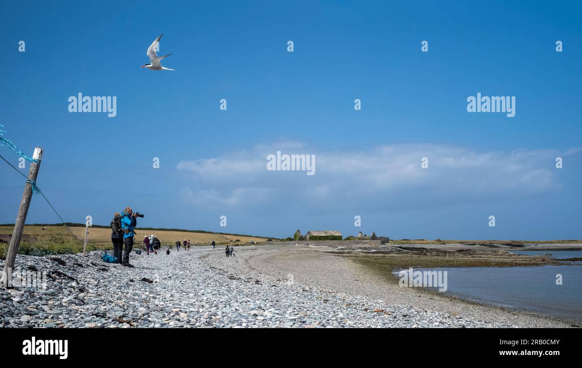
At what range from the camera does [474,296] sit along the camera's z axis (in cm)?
2294

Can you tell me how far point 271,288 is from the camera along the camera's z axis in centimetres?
1992

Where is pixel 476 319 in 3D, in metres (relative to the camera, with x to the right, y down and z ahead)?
(7.87, 5.74, 16.09)

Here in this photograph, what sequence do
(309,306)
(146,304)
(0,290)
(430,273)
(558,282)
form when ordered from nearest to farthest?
1. (0,290)
2. (146,304)
3. (309,306)
4. (558,282)
5. (430,273)

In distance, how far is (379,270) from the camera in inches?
1497

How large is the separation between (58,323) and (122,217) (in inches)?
531

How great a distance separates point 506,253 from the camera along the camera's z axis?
7362 centimetres

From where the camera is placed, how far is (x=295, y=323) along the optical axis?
1054 centimetres

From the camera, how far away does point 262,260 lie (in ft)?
153

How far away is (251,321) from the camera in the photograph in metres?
10.6

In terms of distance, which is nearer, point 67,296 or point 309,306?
point 67,296

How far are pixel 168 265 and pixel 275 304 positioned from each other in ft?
55.0

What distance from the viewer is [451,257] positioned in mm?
61906

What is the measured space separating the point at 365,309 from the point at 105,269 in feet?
41.7

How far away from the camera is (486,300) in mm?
21922

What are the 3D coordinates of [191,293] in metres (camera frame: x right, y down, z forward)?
(-3.92, 4.32, 14.94)

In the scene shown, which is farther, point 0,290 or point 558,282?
point 558,282

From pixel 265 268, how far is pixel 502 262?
35.2 meters

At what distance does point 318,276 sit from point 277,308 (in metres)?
18.3

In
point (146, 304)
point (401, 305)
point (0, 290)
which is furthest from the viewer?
point (401, 305)
